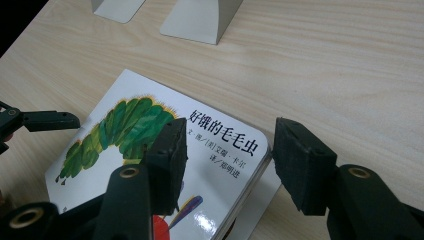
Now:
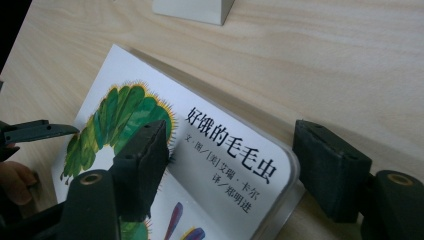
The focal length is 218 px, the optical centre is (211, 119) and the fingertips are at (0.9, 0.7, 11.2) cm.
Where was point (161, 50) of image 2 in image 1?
[166, 60]
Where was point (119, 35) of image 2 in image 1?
[128, 48]
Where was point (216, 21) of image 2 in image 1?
[212, 42]
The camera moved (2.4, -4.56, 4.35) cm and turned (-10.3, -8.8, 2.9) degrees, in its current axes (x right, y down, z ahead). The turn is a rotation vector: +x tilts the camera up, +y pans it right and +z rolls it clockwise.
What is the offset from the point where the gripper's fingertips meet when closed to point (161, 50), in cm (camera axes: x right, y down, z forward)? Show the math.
Match in image 1: (166, 60)
Lens distortion: small
Corrected for the turn = (166, 60) rotated by (10.3, 8.8, -2.9) degrees = (194, 19)
Parallax in x = 194 - 161 = 33 px
Pixels from centre = 194 - 211 = -17 px
Depth = (focal length * move right - pixels from centre * move ahead) / parallax = (218 * 2.4 - (-17) * 4.35) / 33 = (523.2 - (-73.95)) / 33 = 597.15 / 33 = 18.1 cm
Right of the camera = (x - centre x) * depth / focal length = (161 - 211) * 18.1 / 218 = -4.2 cm
Down from the camera = (y - centre y) * depth / focal length = (50 - 119) * 18.1 / 218 = -5.7 cm
From the fingertips = (right, down, depth) - fingertips = (-4.2, -5.7, 18.1) - (0.9, 0.7, 11.2) = (-5.1, -6.4, 6.9) cm
Would the fingertips close on that exact spot? no
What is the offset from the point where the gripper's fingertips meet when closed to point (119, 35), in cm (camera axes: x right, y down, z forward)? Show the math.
Match in image 1: (128, 48)
Lens distortion: small
Corrected for the turn = (128, 48) rotated by (10.3, 8.8, -2.9) degrees = (155, 10)
Parallax in x = 155 - 119 = 36 px
Pixels from centre = 155 - 211 = -56 px
Depth = (focal length * move right - pixels from centre * move ahead) / parallax = (218 * 2.4 - (-56) * 4.35) / 36 = (523.2 - (-243.6)) / 36 = 766.8 / 36 = 21.3 cm
Right of the camera = (x - centre x) * depth / focal length = (119 - 211) * 21.3 / 218 = -9.0 cm
Down from the camera = (y - centre y) * depth / focal length = (35 - 119) * 21.3 / 218 = -8.2 cm
From the fingertips = (right, down, depth) - fingertips = (-9.0, -8.2, 21.3) - (0.9, 0.7, 11.2) = (-9.9, -8.9, 10.1) cm
Would the fingertips close on that exact spot? no
